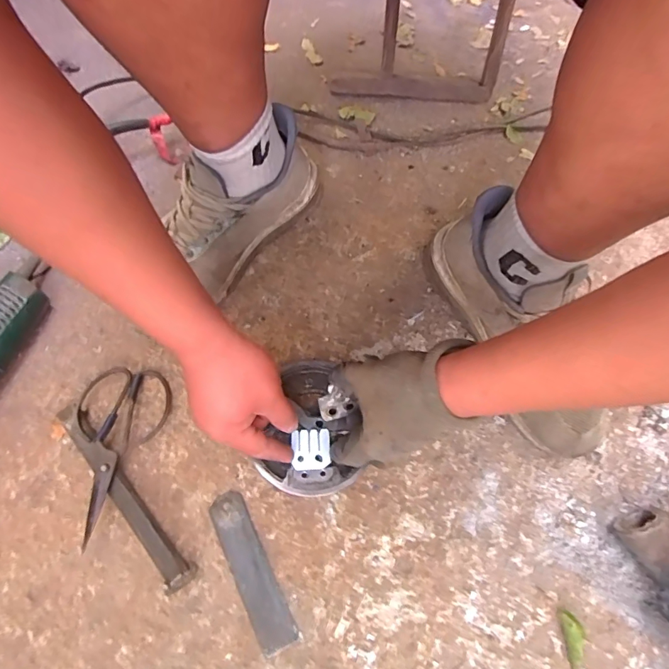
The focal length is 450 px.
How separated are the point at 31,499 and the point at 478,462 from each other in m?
0.486

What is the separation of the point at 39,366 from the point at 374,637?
1.558ft

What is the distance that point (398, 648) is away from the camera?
44.1 centimetres

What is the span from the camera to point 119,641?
43.3 cm

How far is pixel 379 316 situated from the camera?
57.4 cm

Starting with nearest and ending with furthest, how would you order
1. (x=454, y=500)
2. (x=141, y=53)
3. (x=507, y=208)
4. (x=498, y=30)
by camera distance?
(x=141, y=53)
(x=507, y=208)
(x=454, y=500)
(x=498, y=30)

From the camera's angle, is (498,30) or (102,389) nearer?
(102,389)

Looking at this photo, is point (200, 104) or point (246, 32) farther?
point (200, 104)

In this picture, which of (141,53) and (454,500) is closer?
(141,53)

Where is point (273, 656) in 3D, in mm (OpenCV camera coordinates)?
(-58, 306, 431)

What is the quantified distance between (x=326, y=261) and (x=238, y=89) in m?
0.259

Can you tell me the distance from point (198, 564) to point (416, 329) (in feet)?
1.169

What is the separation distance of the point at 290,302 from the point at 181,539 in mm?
292

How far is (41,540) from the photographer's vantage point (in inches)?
18.32

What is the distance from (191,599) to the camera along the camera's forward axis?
0.445m

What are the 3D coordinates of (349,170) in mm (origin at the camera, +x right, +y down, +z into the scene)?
(22, -241, 665)

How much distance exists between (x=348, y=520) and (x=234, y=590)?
131 millimetres

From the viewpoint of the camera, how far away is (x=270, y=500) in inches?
19.11

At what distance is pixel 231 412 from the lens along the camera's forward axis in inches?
15.35

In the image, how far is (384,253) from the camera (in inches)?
24.10

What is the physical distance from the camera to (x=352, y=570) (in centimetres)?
46.2

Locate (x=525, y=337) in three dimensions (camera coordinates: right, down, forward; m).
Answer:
(0.131, 0.002, 0.311)

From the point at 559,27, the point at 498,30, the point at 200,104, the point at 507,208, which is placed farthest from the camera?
the point at 559,27
